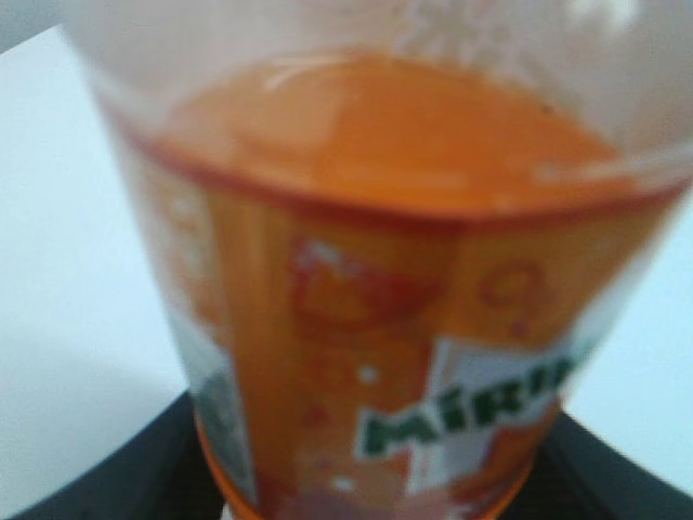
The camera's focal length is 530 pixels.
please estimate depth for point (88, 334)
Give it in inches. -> 8.1
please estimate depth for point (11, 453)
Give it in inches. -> 6.8
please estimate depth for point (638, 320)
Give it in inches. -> 9.1
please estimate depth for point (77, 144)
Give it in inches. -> 11.6
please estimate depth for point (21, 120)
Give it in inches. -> 12.1
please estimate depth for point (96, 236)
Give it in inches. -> 9.6
